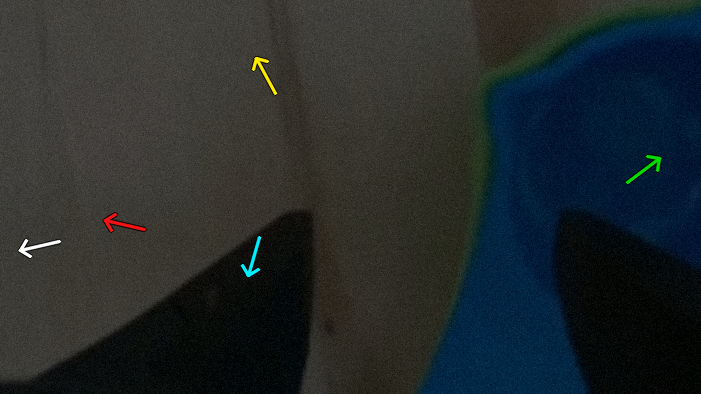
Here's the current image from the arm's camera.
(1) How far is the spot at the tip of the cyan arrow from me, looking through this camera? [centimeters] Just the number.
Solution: 8.3
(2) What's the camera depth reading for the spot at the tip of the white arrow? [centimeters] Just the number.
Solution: 15.0
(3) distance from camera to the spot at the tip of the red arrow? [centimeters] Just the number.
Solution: 15.1
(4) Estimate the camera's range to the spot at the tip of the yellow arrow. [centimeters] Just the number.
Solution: 15.2
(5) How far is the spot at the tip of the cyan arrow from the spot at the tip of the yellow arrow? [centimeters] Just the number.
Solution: 8.0
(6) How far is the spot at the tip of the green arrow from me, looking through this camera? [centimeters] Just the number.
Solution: 14.0
